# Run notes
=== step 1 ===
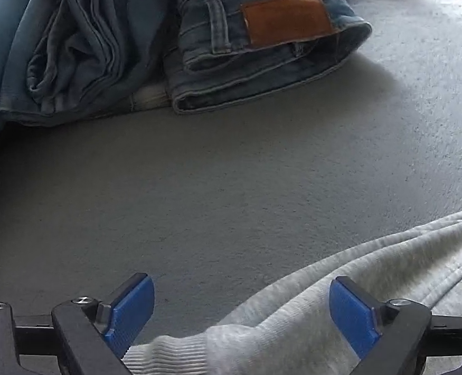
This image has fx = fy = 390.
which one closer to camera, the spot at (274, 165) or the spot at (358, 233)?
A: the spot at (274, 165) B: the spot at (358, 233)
B

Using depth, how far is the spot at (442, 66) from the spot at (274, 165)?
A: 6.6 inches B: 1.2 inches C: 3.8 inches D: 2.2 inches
A

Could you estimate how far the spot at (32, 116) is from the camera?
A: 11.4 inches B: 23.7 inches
A

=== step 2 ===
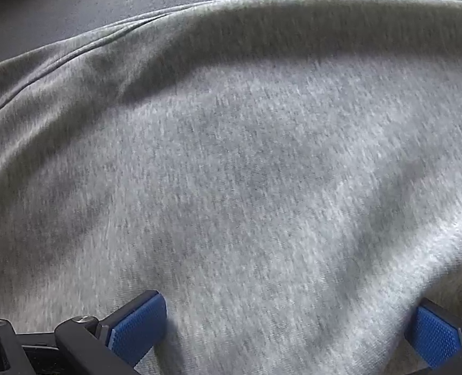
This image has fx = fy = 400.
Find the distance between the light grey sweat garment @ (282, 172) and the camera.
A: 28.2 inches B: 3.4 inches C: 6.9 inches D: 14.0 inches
C

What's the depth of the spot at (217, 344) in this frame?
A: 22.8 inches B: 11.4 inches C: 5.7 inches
C

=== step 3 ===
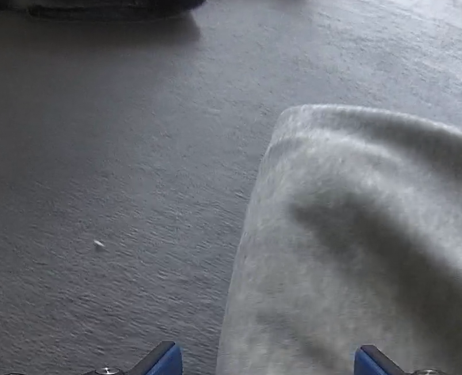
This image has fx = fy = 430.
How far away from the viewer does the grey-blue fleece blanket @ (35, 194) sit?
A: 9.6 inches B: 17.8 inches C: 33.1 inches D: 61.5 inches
A

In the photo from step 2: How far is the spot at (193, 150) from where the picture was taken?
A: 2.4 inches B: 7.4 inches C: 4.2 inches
B

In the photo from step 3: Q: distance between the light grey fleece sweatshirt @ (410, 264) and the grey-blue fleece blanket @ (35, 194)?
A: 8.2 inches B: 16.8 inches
A

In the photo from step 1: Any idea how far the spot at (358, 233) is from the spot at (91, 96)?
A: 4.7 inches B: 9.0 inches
B

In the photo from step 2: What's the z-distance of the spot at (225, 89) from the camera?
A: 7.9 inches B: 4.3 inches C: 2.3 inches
A

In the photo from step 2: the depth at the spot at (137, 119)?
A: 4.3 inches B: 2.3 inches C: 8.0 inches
C

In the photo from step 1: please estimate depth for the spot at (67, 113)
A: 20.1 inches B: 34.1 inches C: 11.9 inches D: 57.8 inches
C

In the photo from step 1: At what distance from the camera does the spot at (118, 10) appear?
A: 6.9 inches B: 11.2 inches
B

